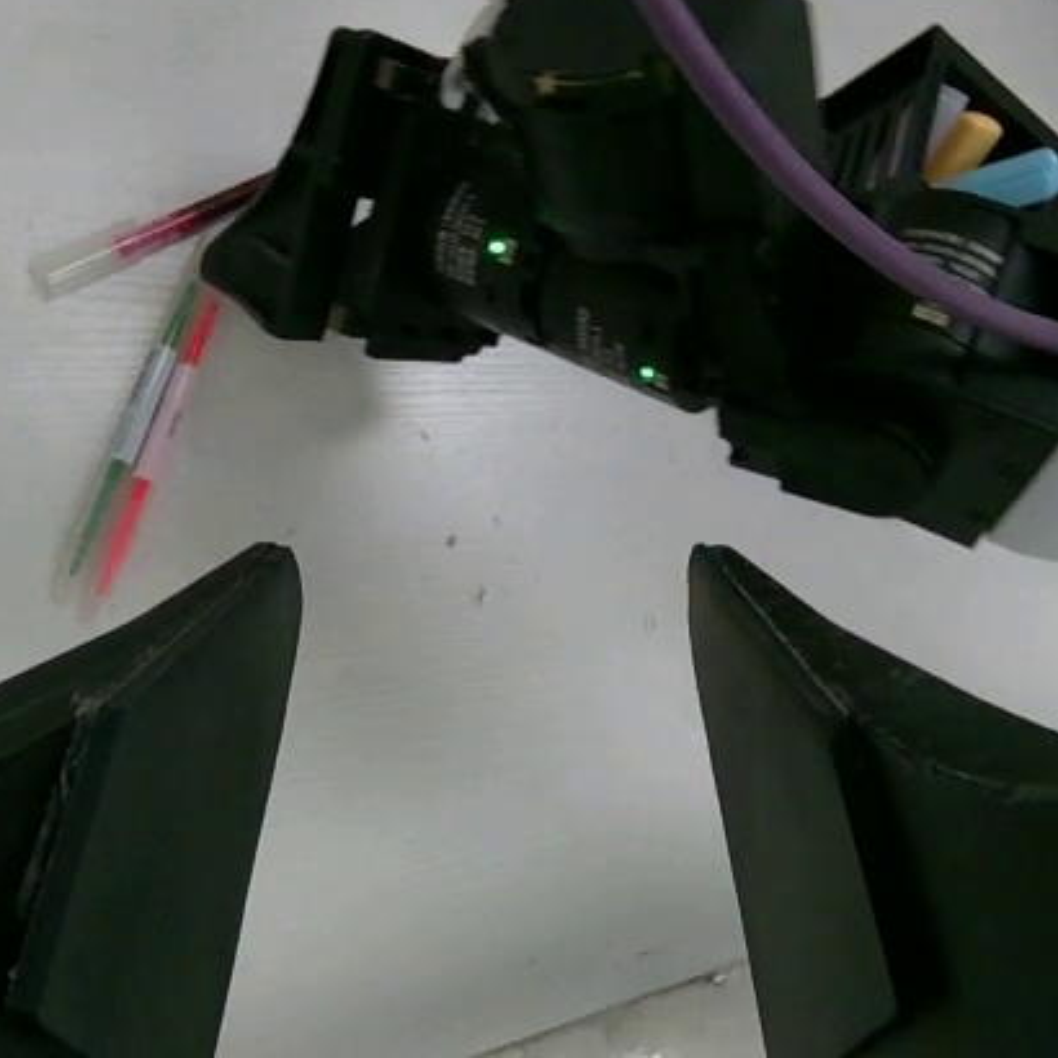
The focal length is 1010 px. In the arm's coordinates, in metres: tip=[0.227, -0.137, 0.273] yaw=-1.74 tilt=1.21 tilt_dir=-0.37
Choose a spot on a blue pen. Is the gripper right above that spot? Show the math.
Blue pen: at (1025, 179)
Spot straight below the gripper: (180, 664)
Offset right in the image ≈ 0.332 m
Offset up in the image ≈ 0.219 m
Image right, in the arm's axes = (cos(yaw), sin(yaw)) = (cos(-1.74), sin(-1.74)) = (-0.168, -0.986)
Image up, in the arm's axes = (-sin(yaw), cos(yaw)) = (0.986, -0.168)
Move = offset right * image right + offset up * image up = 0.332 * (-0.168, -0.986) + 0.219 * (0.986, -0.168) = (0.160, -0.364) m
Target = tip + move = (0.227, -0.137) + (0.160, -0.364) = (0.387, -0.501) m
Length of the move = sqrt(0.160^2 + (-0.364)^2) = 0.398 m
Lined up (within 0.02 m)? 0.398 >= 0.02, so no
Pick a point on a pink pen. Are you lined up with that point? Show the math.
Pink pen: at (78, 264)
Spot straight below the gripper: (180, 664)
Offset right in the image ≈ -0.051 m
Offset up in the image ≈ 0.145 m
Image right, in the arm's axes = (cos(yaw), sin(yaw)) = (cos(-1.74), sin(-1.74)) = (-0.168, -0.986)
Image up, in the arm's axes = (-sin(yaw), cos(yaw)) = (0.986, -0.168)
Move = offset right * image right + offset up * image up = -0.051 * (-0.168, -0.986) + 0.145 * (0.986, -0.168) = (0.152, 0.026) m
Target = tip + move = (0.227, -0.137) + (0.152, 0.026) = (0.379, -0.111) m
Length of the move = sqrt(0.152^2 + 0.026^2) = 0.154 m
Lined up (within 0.02 m)? 0.154 >= 0.02, so no
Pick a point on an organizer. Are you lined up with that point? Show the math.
Organizer: at (876, 117)
Spot straight below the gripper: (180, 664)
Offset right in the image ≈ 0.286 m
Offset up in the image ≈ 0.262 m
Image right, in the arm's axes = (cos(yaw), sin(yaw)) = (cos(-1.74), sin(-1.74)) = (-0.168, -0.986)
Image up, in the arm's axes = (-sin(yaw), cos(yaw)) = (0.986, -0.168)
Move = offset right * image right + offset up * image up = 0.286 * (-0.168, -0.986) + 0.262 * (0.986, -0.168) = (0.210, -0.326) m
Target = tip + move = (0.227, -0.137) + (0.210, -0.326) = (0.437, -0.463) m
Length of the move = sqrt(0.210^2 + (-0.326)^2) = 0.388 m
Lined up (within 0.02 m)? 0.388 >= 0.02, so no
